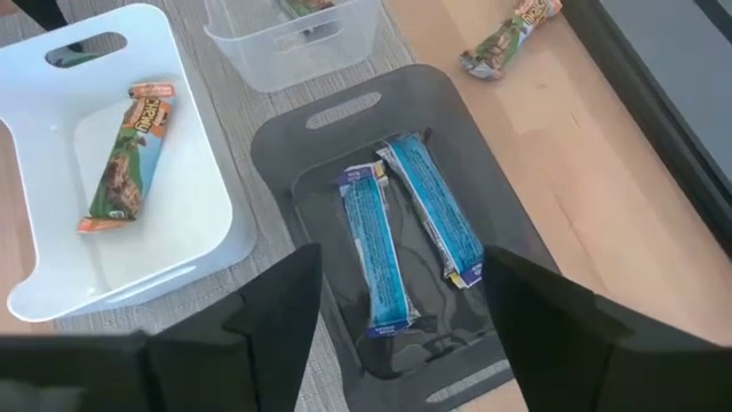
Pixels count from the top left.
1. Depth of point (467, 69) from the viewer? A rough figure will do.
334 millimeters
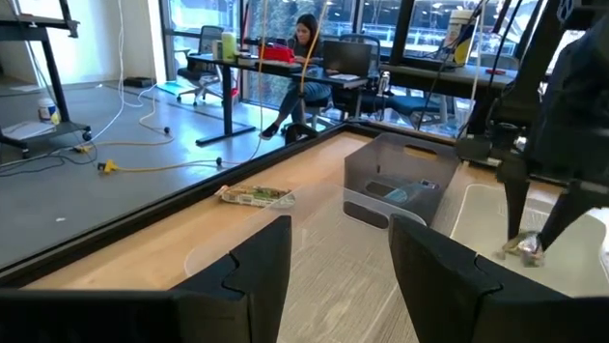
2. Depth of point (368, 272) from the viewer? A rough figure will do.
349 millimeters
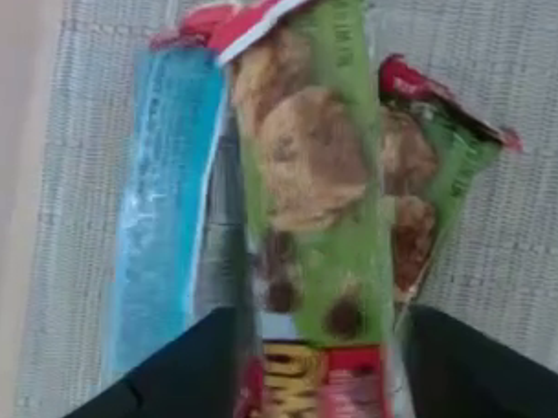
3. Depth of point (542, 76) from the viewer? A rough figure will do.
151 millimeters
